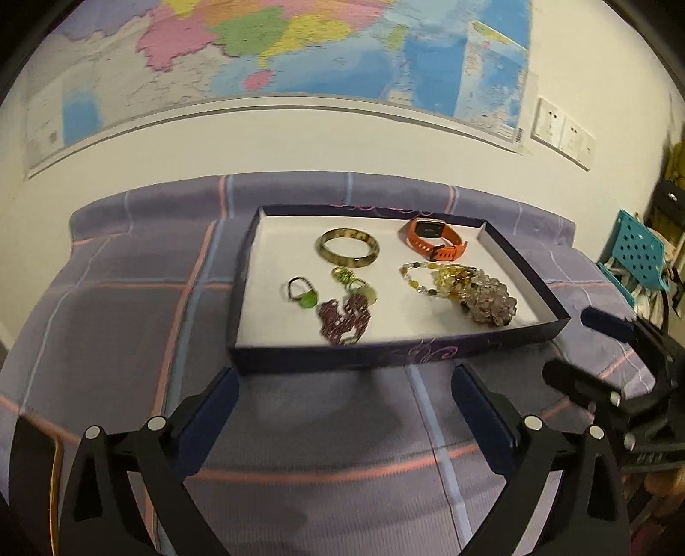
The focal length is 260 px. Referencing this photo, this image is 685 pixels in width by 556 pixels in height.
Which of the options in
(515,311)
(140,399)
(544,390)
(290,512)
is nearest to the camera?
(290,512)

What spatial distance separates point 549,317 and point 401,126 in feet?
1.016

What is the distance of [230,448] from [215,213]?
30.3 centimetres

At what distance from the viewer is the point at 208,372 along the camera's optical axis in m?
0.152

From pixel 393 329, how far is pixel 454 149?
32.2cm

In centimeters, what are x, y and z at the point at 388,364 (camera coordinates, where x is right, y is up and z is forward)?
(3.1, -4.6, 16.9)

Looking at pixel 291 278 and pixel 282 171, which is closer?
pixel 291 278

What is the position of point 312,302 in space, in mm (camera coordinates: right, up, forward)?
(-24, -5, 204)

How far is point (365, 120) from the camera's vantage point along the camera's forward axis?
11.78 inches

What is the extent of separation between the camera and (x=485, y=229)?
31.8 centimetres

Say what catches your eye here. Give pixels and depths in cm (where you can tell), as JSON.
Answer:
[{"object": "map", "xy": [300, 51]}, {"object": "dark blue tray", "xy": [385, 352], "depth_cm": 15.7}, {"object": "orange watch", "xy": [435, 245]}, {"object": "olive bangle", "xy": [348, 253]}, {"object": "purple bead bracelet", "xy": [343, 323]}, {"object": "teal stool", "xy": [638, 257]}]

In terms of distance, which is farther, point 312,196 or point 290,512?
point 312,196

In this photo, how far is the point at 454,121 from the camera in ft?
0.999

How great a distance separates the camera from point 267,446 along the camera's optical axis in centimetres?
12.5

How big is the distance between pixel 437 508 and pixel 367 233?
258 mm

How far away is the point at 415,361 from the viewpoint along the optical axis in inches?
6.78

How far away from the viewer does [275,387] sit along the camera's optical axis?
0.153 meters

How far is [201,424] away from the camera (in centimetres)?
7.1
